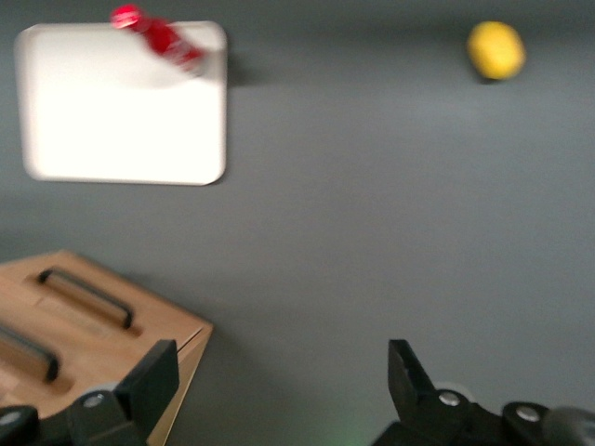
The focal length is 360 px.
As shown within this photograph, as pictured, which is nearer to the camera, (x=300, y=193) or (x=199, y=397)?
(x=300, y=193)

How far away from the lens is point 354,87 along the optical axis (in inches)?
23.11

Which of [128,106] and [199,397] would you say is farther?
[199,397]

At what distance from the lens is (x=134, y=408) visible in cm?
10.8

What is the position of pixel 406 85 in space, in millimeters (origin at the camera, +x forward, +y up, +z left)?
(576, 224, -169)

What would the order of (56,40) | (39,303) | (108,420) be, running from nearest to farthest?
1. (108,420)
2. (39,303)
3. (56,40)

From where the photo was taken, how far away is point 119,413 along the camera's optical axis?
0.324ft

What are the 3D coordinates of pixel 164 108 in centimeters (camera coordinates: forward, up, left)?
(63.2, 20.4, 24.4)

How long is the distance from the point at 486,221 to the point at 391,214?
0.155m

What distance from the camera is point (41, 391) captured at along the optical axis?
15.67 inches

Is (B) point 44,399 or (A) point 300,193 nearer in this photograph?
(B) point 44,399

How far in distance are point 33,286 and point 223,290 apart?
30.0 centimetres

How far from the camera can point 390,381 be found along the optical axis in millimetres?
137

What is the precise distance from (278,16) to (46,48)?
42.8 centimetres

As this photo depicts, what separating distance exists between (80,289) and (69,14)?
486 millimetres

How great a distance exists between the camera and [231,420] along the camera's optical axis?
27.80 inches

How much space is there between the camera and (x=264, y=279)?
2.150 ft

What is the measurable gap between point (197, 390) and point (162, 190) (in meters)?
0.399

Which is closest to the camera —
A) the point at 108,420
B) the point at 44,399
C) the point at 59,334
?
the point at 108,420

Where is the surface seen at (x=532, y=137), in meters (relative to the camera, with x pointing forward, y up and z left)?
(0.563, 0.137, -0.365)

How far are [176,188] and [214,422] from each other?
470 millimetres

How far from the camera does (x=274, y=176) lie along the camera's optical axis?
2.051ft

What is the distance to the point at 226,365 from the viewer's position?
0.691 metres
